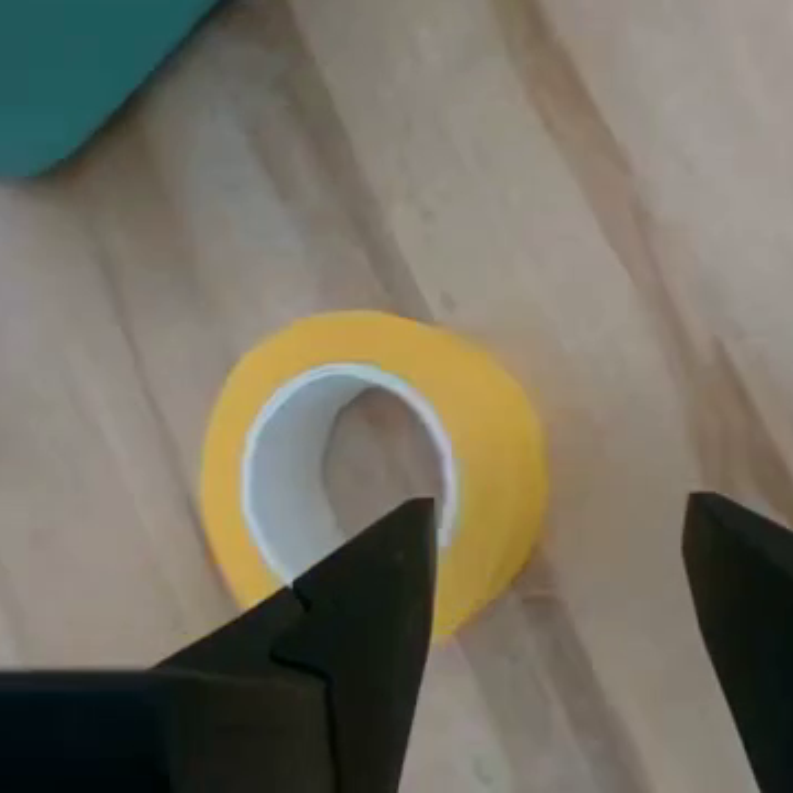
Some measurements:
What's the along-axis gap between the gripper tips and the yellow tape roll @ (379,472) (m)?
0.036m ahead.

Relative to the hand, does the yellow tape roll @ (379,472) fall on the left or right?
It's left for the yellow tape roll @ (379,472).

